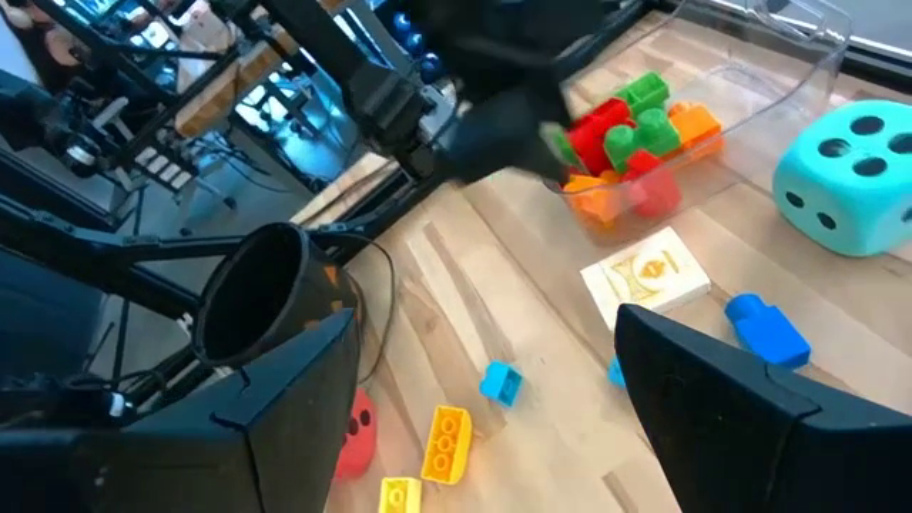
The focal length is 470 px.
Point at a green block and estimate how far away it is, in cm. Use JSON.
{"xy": [657, 134], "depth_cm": 42.3}
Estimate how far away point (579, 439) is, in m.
0.39
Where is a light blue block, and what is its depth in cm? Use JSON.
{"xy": [844, 171], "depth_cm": 31.1}
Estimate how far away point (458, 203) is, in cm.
61.3
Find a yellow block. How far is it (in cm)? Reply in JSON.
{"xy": [451, 426], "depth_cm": 43.6}
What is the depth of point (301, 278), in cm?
46.4
